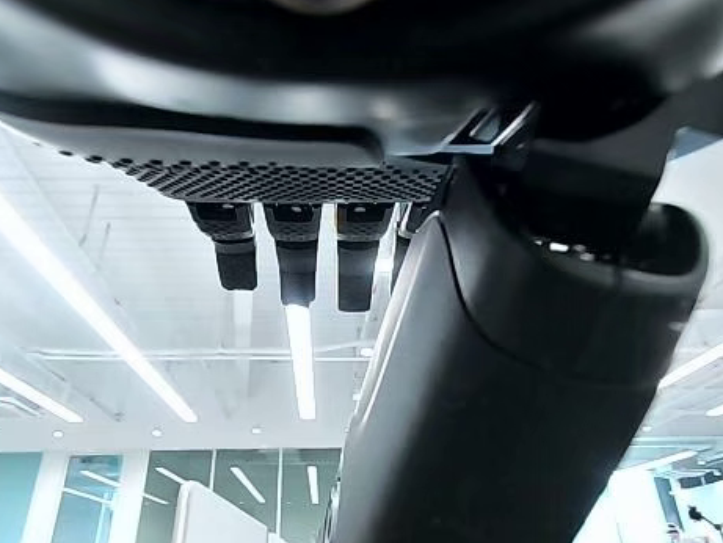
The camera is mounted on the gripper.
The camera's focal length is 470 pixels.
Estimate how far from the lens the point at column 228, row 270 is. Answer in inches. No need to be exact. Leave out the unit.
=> 7
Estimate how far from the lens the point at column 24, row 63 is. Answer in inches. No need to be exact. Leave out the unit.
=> 2
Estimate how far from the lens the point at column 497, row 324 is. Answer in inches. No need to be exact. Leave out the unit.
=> 2
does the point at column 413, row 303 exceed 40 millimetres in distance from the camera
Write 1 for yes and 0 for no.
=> 1
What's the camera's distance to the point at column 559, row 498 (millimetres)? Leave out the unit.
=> 63
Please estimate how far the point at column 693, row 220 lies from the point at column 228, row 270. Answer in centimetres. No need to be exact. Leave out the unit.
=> 14
